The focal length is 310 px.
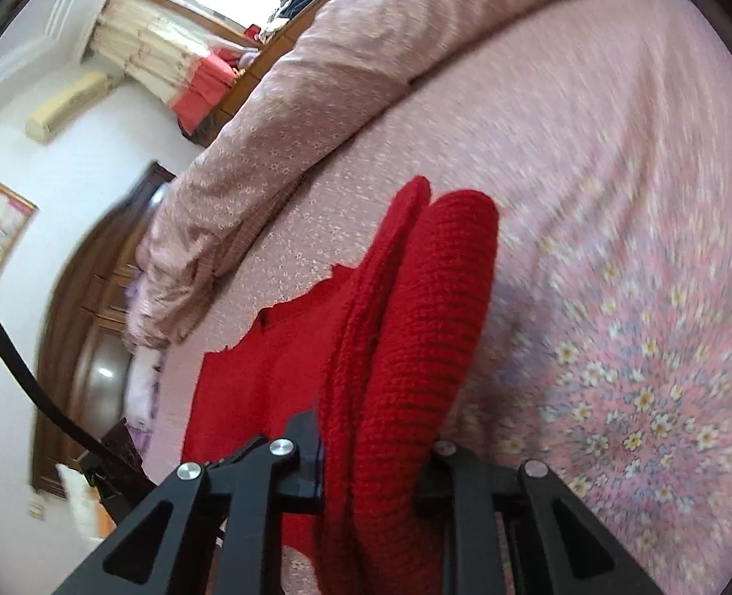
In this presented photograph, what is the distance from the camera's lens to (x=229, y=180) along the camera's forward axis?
42.4 cm

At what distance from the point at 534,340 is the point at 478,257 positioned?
0.294 ft

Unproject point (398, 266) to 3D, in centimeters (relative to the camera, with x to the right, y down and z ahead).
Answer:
(1.0, -1.0, 9.2)

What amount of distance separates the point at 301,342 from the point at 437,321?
220 millimetres

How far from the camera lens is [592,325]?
0.120 meters

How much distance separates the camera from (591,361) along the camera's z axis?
0.114m

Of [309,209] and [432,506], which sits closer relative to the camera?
[432,506]

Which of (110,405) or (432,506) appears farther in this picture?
(110,405)

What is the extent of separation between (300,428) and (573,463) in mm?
124

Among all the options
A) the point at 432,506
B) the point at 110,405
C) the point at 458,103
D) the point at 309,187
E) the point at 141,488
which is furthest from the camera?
the point at 110,405

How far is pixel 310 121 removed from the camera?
1.215 ft

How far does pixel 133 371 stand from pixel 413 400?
131.8 centimetres

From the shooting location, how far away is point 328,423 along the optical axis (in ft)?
0.264

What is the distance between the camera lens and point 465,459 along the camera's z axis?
0.073 m

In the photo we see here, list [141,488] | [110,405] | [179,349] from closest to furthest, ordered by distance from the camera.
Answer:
[141,488]
[179,349]
[110,405]

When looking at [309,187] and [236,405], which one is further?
[309,187]

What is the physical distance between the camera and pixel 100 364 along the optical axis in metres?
0.983

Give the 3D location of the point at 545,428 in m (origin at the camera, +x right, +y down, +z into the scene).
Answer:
(0.088, 0.062, 0.118)

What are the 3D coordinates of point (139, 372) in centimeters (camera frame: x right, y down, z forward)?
(-86.6, 27.6, 89.7)

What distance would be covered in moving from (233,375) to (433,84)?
0.453 m

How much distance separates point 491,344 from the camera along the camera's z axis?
0.159 metres

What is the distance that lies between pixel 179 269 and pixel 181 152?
2069mm

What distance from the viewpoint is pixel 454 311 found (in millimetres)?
76
